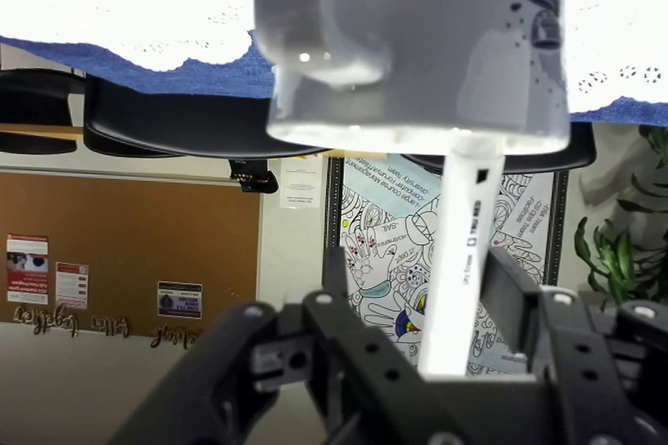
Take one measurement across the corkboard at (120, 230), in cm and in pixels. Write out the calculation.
Real span ≈ 93.1 cm
Edge pixels: (115, 317), (124, 177)
Span in pixels = sqrt((124 - 115)^2 + (317 - 177)^2) = 140 px
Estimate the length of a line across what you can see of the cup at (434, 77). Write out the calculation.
Real span ≈ 7.7 cm
Edge pixels: (275, 77), (563, 77)
Span in pixels = 563 - 275 = 288 px
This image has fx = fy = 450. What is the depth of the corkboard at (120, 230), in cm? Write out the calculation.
Distance = focal length * real span / span in pixels = 450 * 93.1 / 140 = 299.2 cm
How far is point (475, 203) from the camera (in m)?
0.14
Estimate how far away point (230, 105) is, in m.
0.90
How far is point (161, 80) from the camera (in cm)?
54.7
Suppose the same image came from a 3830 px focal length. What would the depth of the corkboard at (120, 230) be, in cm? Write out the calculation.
Distance = focal length * real span / span in pixels = 3830 * 93.1 / 140 = 2546.9 cm
